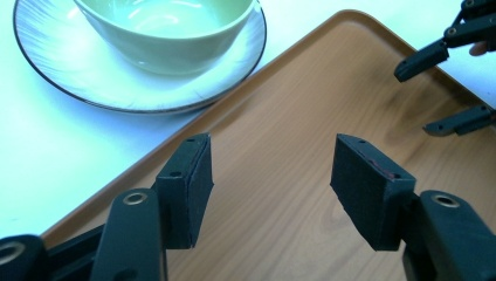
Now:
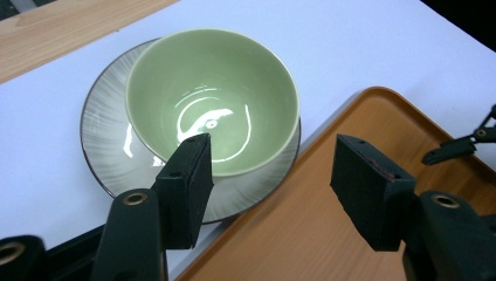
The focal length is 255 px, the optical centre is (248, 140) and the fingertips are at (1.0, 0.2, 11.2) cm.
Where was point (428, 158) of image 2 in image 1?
[400, 68]
